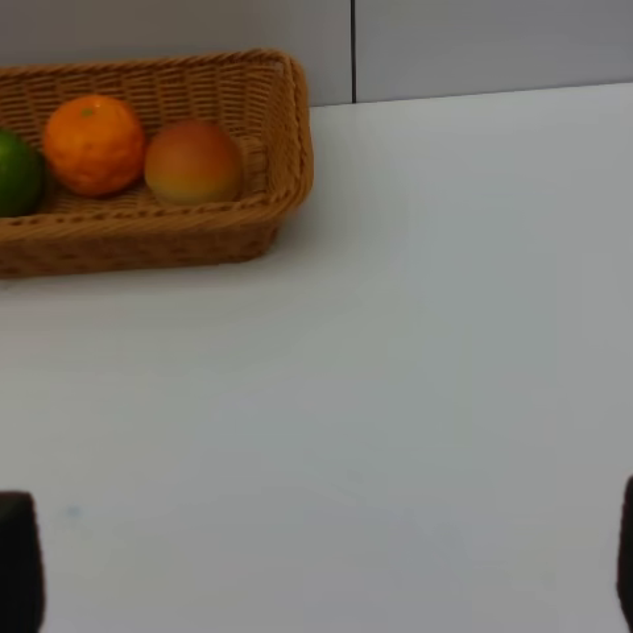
Query: How far should the hand move laterally to line up with the tan basket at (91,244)? Report lengths in centimeters.
Result: left 13.8
Query: What distance separates the tan basket from the camera? Report lengths in centimeters.
Result: 51.3
